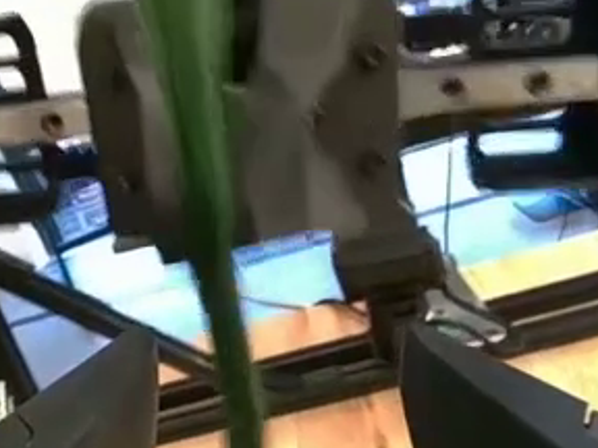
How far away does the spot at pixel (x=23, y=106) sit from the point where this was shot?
I'd estimate 17 cm.

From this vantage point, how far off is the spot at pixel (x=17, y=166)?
About 18 cm.

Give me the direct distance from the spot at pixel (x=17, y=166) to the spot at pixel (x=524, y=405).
It's about 15 cm.

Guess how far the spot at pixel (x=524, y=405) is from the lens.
The spot at pixel (x=524, y=405) sits about 8 cm away.

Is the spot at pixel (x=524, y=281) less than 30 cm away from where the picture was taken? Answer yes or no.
No.

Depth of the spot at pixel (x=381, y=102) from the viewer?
That's 15 cm.

